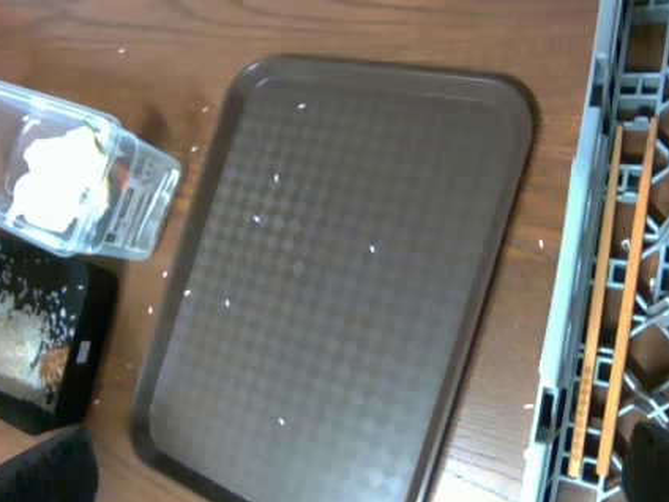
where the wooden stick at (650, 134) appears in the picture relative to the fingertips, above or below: above
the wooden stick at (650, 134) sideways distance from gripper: 0.191 m to the right
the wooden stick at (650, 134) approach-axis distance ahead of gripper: 0.282 m
